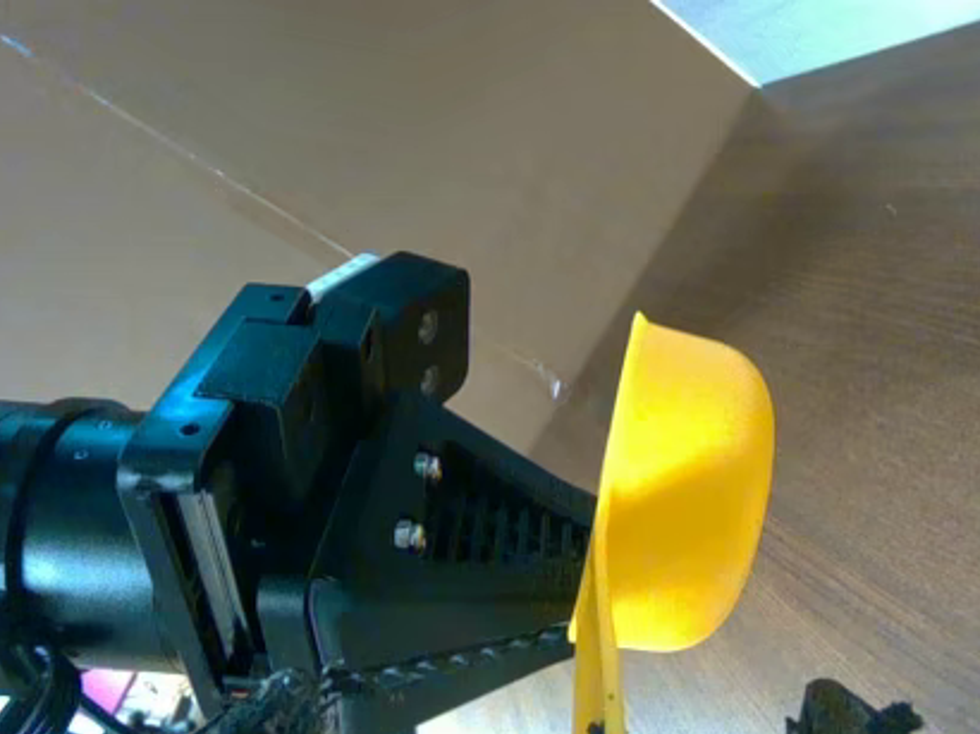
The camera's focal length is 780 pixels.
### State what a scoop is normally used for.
It is normally used for picking up and moving loose material such as powder or grains.

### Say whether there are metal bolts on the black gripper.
Yes, there are.

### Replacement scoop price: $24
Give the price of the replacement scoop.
$24

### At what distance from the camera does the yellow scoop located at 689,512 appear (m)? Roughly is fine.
0.14 m

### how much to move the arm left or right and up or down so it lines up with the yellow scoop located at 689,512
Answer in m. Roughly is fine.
0.02 m to the right, 0.00 m up

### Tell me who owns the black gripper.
The photo can't show who owns it.

